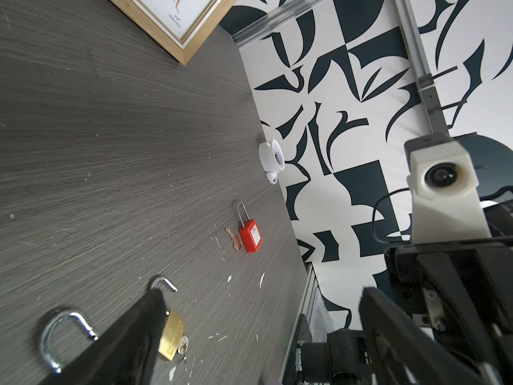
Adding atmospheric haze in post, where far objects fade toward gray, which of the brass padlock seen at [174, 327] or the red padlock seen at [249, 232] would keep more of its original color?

the brass padlock

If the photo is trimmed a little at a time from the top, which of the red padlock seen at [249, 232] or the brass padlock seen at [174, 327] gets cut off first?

the red padlock

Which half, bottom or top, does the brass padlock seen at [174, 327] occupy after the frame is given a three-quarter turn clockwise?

bottom

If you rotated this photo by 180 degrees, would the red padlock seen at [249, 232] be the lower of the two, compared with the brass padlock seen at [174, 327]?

yes

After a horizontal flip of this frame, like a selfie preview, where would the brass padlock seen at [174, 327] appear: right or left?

right

